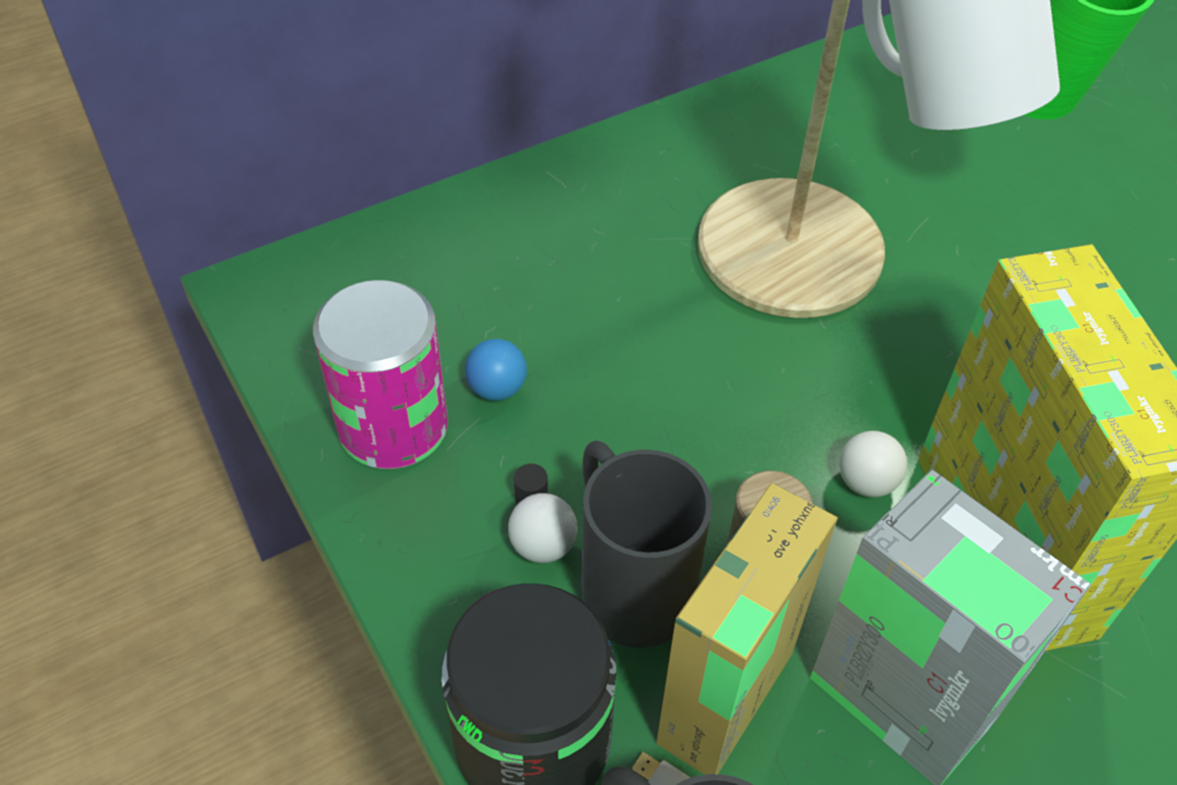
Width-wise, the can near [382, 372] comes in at 7.1 cm.
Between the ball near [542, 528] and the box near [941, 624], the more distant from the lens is the ball.
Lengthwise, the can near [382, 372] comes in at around 12.5 cm.
